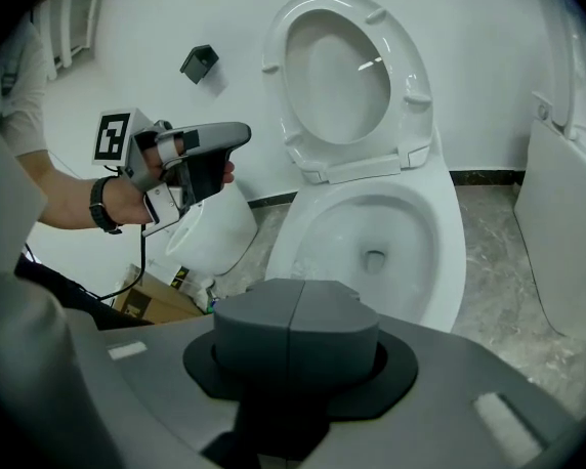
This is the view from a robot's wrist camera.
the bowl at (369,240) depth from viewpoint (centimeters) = 45
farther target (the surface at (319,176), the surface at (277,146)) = surface at (277,146)
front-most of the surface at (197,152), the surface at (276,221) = surface at (197,152)
